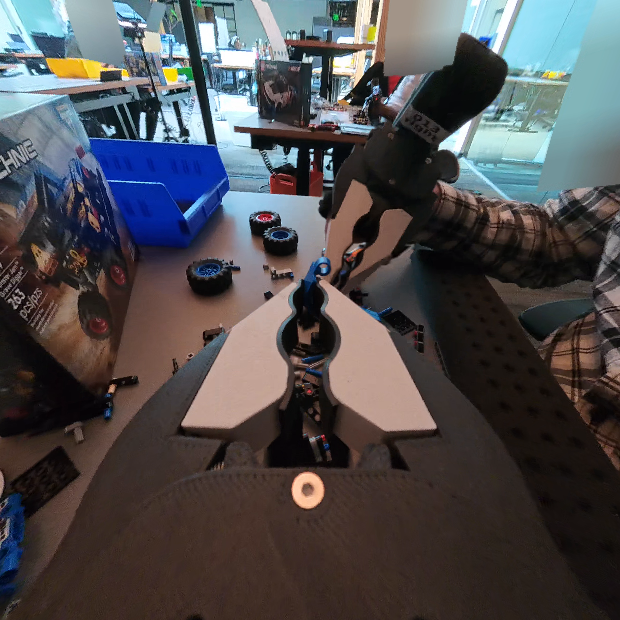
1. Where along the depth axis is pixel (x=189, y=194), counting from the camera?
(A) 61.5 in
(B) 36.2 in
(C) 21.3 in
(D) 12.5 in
C
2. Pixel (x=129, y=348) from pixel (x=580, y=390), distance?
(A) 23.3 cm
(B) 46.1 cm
B
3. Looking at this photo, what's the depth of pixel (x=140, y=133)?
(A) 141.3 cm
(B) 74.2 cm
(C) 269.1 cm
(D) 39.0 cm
C
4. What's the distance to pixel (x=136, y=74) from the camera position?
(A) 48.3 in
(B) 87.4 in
B
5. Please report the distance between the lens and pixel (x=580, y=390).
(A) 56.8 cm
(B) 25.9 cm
B
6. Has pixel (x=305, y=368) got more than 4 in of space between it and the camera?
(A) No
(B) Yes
B
